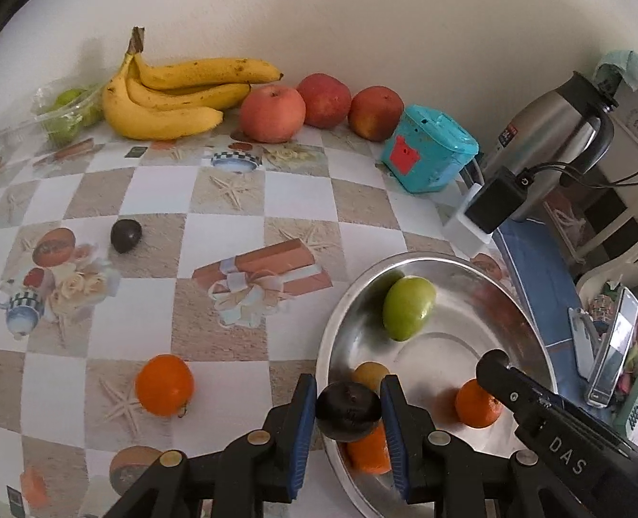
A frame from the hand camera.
### What's the z-distance of the teal box located at (428, 155) from the camera in m? Format: JSON
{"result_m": 0.284}

### Tell me the distance between the steel bowl located at (335, 322) and the teal box located at (428, 155). (Unit: m) Format: JSON
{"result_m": 0.214}

### Estimate how far from the lens the spot at (265, 330) is. (Unit: m) Format: JSON
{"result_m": 0.192}

### What's the z-distance of the steel bowl located at (335, 322) from the camera in m? Format: JSON
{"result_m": 0.174}

### does the spot at (128, 154) exceed 0.18 metres in distance from the camera
Format: JSON
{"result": true}

